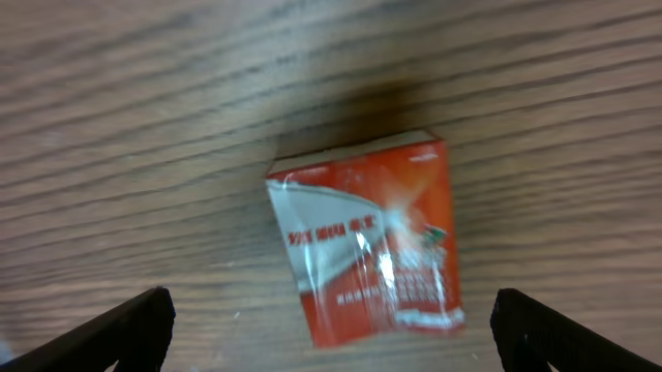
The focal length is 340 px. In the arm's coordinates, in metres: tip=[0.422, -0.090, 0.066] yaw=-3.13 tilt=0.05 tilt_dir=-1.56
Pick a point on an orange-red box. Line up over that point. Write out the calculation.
Orange-red box: at (359, 195)
Where the gripper would land: (328, 233)
Gap right in the image ≈ 0.012 m
Gap up in the image ≈ 0.017 m
Image right, in the arm's axes = (cos(yaw), sin(yaw)) = (cos(-3.13), sin(-3.13)) = (-1.000, -0.012)
Image up, in the arm's axes = (-sin(yaw), cos(yaw)) = (0.012, -1.000)
Move = gap right * image right + gap up * image up = 0.012 * (-1.000, -0.012) + 0.017 * (0.012, -1.000) = (-0.012, -0.017) m
Target = tip + move = (0.422, -0.090) + (-0.012, -0.017) = (0.410, -0.107) m
Length of the move = sqrt((-0.012)^2 + (-0.017)^2) = 0.021 m
Lined up already (within 0.02 m)? 0.021 >= 0.02, so no
